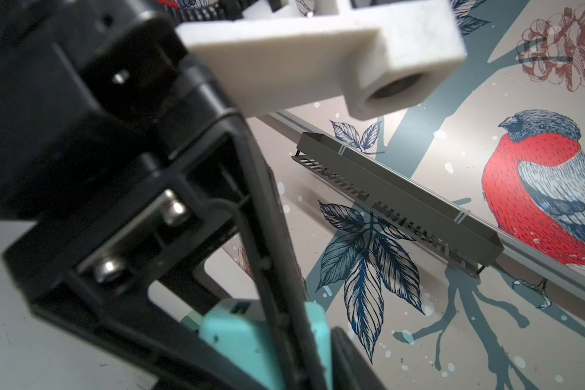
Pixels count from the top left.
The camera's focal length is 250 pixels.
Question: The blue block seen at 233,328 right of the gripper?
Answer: No

